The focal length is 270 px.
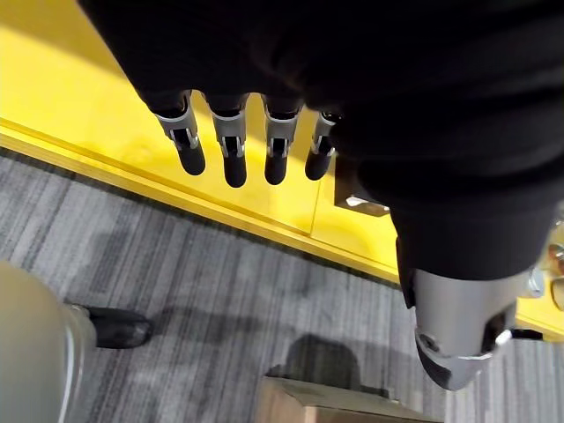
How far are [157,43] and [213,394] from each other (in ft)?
2.046

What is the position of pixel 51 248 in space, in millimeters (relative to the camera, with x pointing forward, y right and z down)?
(489, -433, 51)

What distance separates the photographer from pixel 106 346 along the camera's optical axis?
464 millimetres

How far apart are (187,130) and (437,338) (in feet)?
0.538

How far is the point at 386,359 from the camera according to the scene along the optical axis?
70.8 centimetres

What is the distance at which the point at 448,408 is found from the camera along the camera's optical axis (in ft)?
2.484

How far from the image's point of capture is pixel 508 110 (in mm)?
62

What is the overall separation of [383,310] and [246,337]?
1.287ft

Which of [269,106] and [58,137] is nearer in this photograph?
[269,106]

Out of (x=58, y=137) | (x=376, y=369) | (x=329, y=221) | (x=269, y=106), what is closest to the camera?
(x=269, y=106)

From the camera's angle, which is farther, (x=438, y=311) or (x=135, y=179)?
(x=135, y=179)

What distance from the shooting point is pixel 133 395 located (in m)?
0.488

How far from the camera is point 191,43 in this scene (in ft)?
0.226

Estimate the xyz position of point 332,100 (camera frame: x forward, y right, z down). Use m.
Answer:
(0.063, 0.010, -0.028)

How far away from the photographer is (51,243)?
1.608 feet

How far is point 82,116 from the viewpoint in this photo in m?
0.350

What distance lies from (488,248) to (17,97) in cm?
48.8

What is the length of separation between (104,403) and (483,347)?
0.597 meters

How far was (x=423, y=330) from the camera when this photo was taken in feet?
0.450

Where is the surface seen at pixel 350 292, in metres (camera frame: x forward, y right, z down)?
(0.714, 0.166, 0.194)

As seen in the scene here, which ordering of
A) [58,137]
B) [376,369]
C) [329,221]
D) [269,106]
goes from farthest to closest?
1. [376,369]
2. [329,221]
3. [58,137]
4. [269,106]

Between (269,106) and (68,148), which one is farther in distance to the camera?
(68,148)
